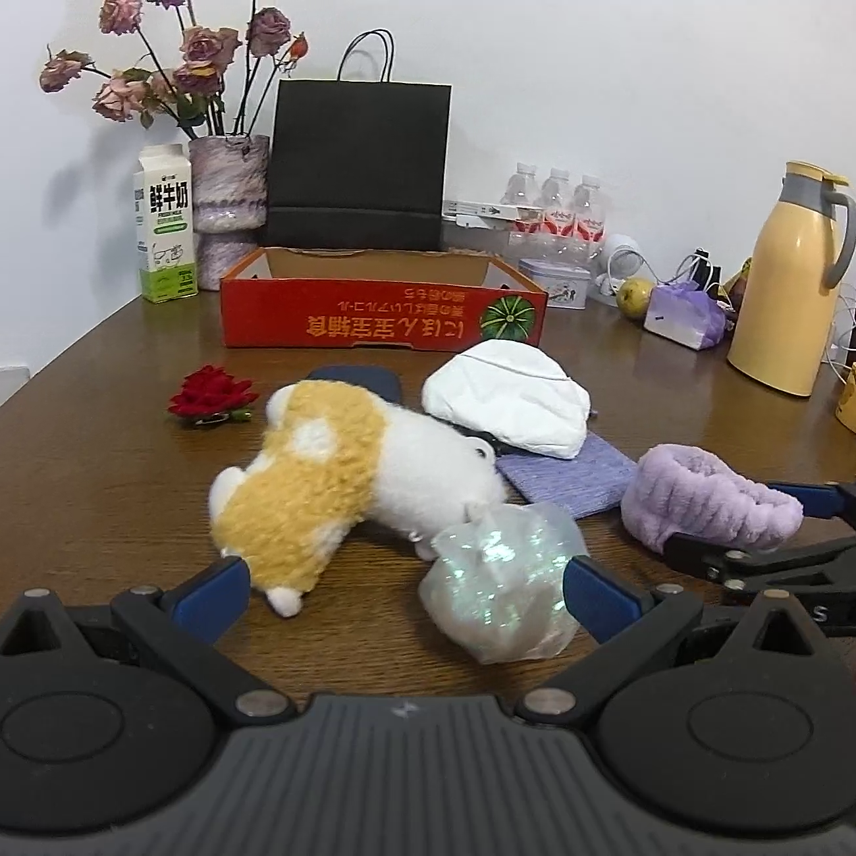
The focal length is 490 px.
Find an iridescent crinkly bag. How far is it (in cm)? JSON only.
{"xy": [502, 580], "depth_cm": 15.7}
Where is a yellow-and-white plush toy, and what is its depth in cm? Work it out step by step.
Pixel: (330, 480)
Edges: (210, 533), (459, 432)
Size in pixels = sqrt((459 - 210)**2 + (533 - 432)**2) = 269 px
Actual size ~ 12.0 cm
Distance from the camera = focal length * actual size / size in pixels = 490 * 12.0 / 269 = 21.9 cm
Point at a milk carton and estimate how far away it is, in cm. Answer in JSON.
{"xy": [165, 223], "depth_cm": 57.8}
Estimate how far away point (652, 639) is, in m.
0.07
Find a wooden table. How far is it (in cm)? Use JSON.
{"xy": [80, 475], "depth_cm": 26.7}
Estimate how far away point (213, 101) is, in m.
0.51
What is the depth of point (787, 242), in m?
0.44
